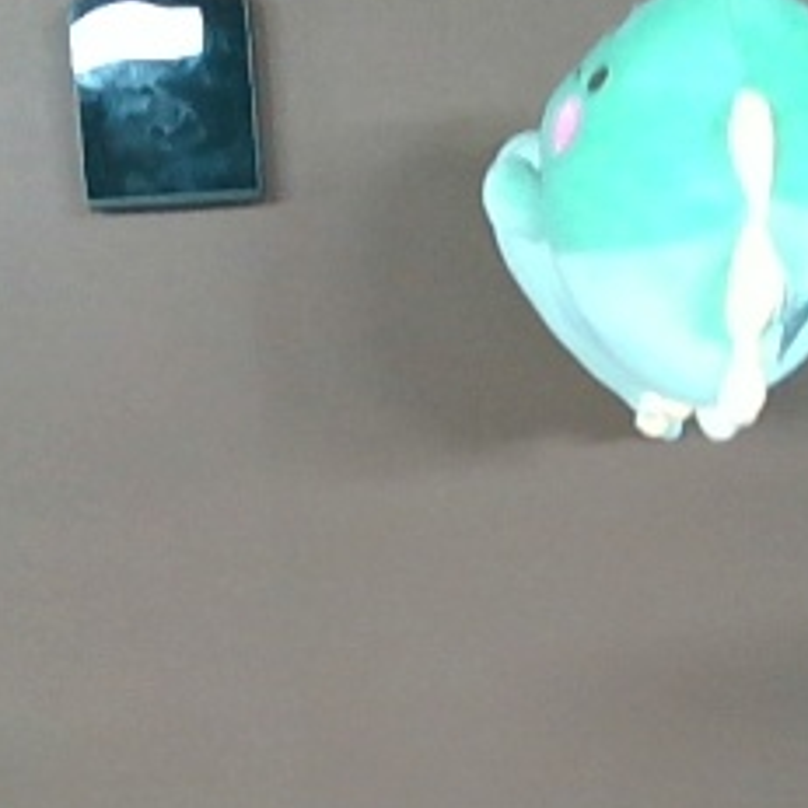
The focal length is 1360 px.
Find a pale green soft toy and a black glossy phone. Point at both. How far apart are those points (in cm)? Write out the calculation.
Pale green soft toy: at (694, 201), depth ≈ 38.3 cm
Black glossy phone: at (159, 54), depth ≈ 54.5 cm
Offset in the image plane ≈ 20.0 cm
Depth offset = 54.5 − 38.3 = 16.2 cm
Distance = √(offset in the image plane² + depth offset²) = √(20.0² + 16.2²) = 25.7 cm
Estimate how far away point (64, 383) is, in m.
0.578
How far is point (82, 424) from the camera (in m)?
0.581
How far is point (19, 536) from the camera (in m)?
0.592
